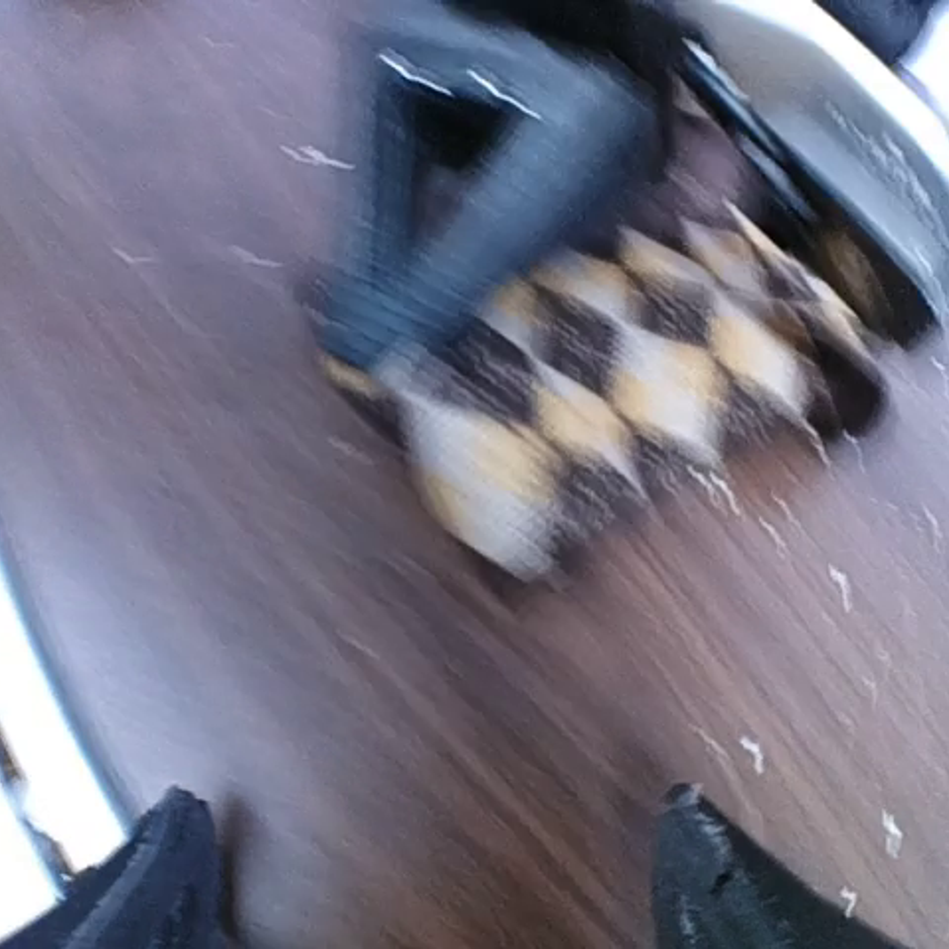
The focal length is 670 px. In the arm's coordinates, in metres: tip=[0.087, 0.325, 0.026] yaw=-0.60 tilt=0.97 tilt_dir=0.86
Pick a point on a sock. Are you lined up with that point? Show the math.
Sock: pixel (629, 374)
Going straight down, the gripper lands at: (416, 831)
Error right in the image ≈ 0.050 m
Error up in the image ≈ 0.097 m
Image right, in the arm's axes = (cos(yaw), sin(yaw)) = (cos(-0.60), sin(-0.60)) = (0.825, -0.565)
Image up, in the arm's axes = (-sin(yaw), cos(yaw)) = (0.565, 0.825)
Move = error right · image right + error up · image up = 0.050 · (0.825, -0.565) + 0.097 · (0.565, 0.825) = (0.096, 0.052) m
Target = tip + move = (0.087, 0.325) + (0.096, 0.052) = (0.183, 0.377) m
Distance to move = √(0.096² + 0.052²) = 0.109 m
Lined up (within 0.02 m)? 0.109 ≥ 0.02, so no
